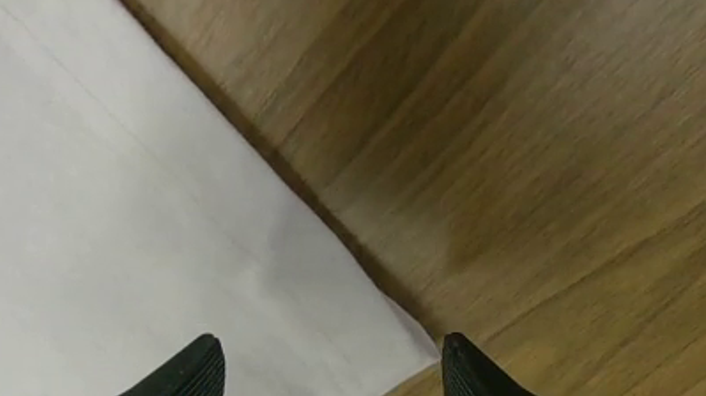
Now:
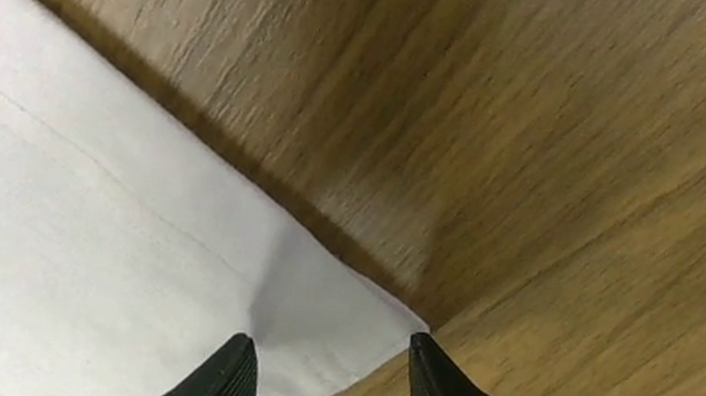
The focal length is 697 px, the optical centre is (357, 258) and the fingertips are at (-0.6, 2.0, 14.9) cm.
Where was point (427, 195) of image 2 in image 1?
[453, 228]
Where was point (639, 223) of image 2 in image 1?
[625, 263]
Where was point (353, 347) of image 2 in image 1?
[373, 365]
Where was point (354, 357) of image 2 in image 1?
[374, 376]
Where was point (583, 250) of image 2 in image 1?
[578, 284]
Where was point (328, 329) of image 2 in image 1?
[352, 346]
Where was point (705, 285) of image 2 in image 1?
[678, 321]
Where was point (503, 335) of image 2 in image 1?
[507, 358]
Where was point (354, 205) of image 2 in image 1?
[392, 234]
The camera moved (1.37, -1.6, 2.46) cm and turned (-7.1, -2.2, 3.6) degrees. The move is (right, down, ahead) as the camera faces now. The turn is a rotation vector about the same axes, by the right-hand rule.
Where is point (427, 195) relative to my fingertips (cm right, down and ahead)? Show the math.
Match in image 1: (453, 228)
Lens distortion: small
Corrected for the turn = (453, 228) rotated by (7.1, 2.2, -3.6) degrees = (477, 133)
Parallax in y = 133 - 195 = -62 px
Pixels from centre = 133 - 258 = -125 px
Depth = (focal length × move down - pixels from centre × move ahead) / parallax = (697 × (-1.6) - (-125) × 2.46) / (-62) = (-1115.2 - (-307.5)) / (-62) = -807.7 / (-62) = 13.0 cm
Right of the camera = (x - centre x) × depth / focal length = (427 - 357) × 13.0 / 697 = 1.3 cm
Down from the camera = (y - centre y) × depth / focal length = (195 - 258) × 13.0 / 697 = -1.2 cm
From the fingertips = (right, down, depth) - fingertips = (1.3, -1.2, 13.0) - (-0.6, 2.0, 14.9) = (1.9, -3.2, -1.9) cm
If I closed now, would that point be between the fingertips? no
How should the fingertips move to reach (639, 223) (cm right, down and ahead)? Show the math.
Match in image 1: (625, 263)
Lens distortion: small
Corrected for the turn = (625, 263) rotated by (7.1, 2.2, -3.6) degrees = (656, 158)
Parallax in y = 158 - 223 = -65 px
Pixels from centre = 158 - 258 = -100 px
Depth = (focal length × move down - pixels from centre × move ahead) / parallax = (697 × (-1.6) - (-100) × 2.46) / (-65) = (-1115.2 - (-246)) / (-65) = -869.2 / (-65) = 13.4 cm
Right of the camera = (x - centre x) × depth / focal length = (639 - 357) × 13.4 / 697 = 5.4 cm
Down from the camera = (y - centre y) × depth / focal length = (223 - 258) × 13.4 / 697 = -0.7 cm
From the fingertips = (right, down, depth) - fingertips = (5.4, -0.7, 13.4) - (-0.6, 2.0, 14.9) = (6.0, -2.7, -1.5) cm
If I closed now, would that point be between the fingertips? no
